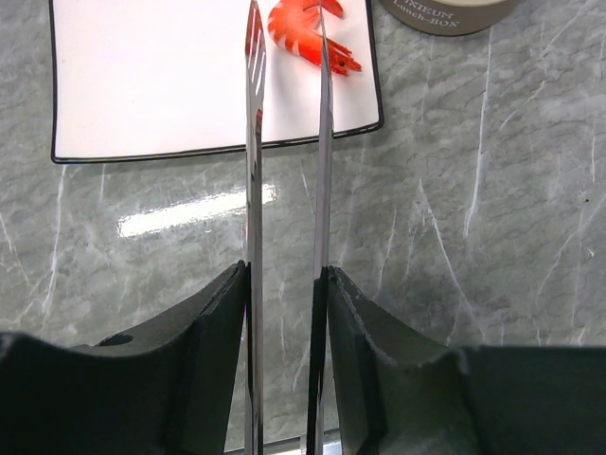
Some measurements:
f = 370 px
<question>Which side should I shove the round lunch box located at (447,18) from, right or left, so it slides out of the frame across the more distant side edge? Answer in JSON.</question>
<answer>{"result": "right"}</answer>
<question>Which side of the round lunch box located at (447,18) do I nudge, left or right, so it ends up closer to the middle of the image? Answer in JSON.</question>
<answer>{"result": "right"}</answer>
